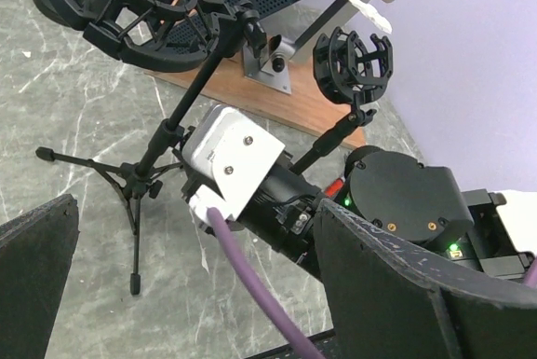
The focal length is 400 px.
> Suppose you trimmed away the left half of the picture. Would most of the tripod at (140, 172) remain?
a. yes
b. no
b
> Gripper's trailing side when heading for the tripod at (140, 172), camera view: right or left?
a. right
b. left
a
